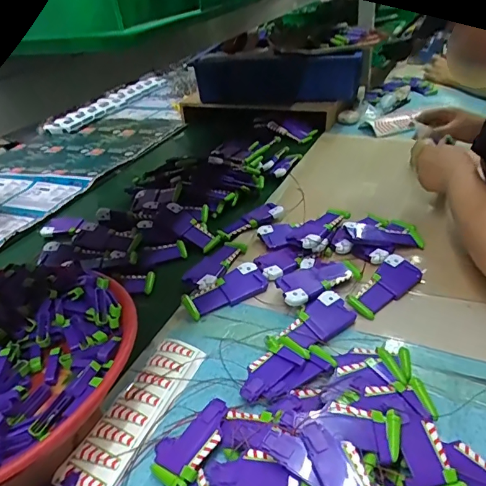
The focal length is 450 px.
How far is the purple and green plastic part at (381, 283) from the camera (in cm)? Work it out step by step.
Edge pixels: (358, 313), (411, 261)
Actual size ≈ 9.9 cm
Apparent size = √((411 − 358)² + (313 − 261)²) = 74 px
Depth = focal length × actual size / apparent size = 450 × 9.9 / 74 = 60.2 cm
